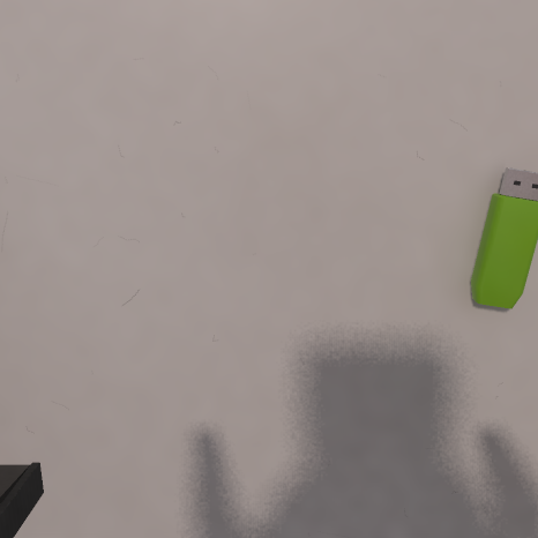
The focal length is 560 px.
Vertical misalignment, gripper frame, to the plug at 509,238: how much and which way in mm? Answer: Around 20 mm up, I think.
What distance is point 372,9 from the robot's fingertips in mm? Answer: Point 372,9 is 140 mm away.
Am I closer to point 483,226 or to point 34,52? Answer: Point 483,226 — that one's closer.
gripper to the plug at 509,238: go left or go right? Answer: Right.
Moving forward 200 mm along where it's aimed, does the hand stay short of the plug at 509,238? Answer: No
